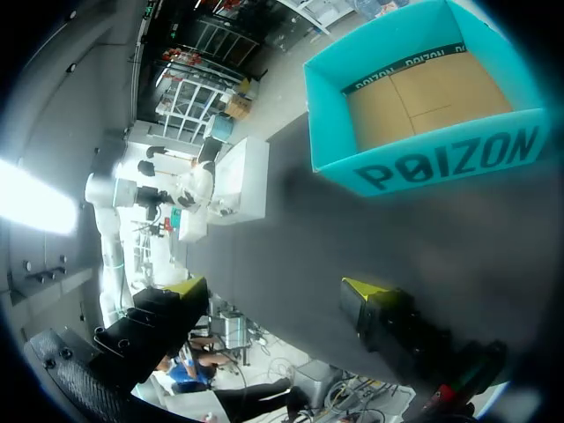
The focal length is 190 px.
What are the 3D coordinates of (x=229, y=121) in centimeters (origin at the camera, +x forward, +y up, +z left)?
(348.9, 191.8, 97.7)

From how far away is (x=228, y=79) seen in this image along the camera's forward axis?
2.678 meters

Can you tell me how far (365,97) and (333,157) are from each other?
0.733ft

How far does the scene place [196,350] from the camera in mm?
1836

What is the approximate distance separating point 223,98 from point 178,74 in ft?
3.281

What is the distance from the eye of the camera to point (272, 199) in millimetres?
611

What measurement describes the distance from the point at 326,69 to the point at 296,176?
311mm

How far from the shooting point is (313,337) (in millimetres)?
380

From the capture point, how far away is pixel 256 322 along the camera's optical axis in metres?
0.584

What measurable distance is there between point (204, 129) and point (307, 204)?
4.769 metres

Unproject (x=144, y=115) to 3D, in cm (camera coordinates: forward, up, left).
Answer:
(372.2, 273.9, 368.1)

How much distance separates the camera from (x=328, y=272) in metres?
0.390

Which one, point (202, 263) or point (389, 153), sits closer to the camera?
point (389, 153)

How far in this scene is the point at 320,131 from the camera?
0.931 feet

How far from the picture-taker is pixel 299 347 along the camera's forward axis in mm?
405

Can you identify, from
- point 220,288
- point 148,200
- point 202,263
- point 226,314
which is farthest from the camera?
point 226,314

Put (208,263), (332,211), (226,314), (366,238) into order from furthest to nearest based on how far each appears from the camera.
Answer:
(226,314) > (208,263) > (332,211) > (366,238)

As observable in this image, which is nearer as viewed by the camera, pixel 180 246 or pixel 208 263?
pixel 208 263

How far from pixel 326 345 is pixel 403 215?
1.084 ft

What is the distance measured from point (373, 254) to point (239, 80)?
3.646 m

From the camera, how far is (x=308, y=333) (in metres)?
0.393

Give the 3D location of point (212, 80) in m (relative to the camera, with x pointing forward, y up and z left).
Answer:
(2.492, 2.283, 1.095)

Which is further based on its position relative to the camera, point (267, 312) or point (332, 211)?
point (267, 312)
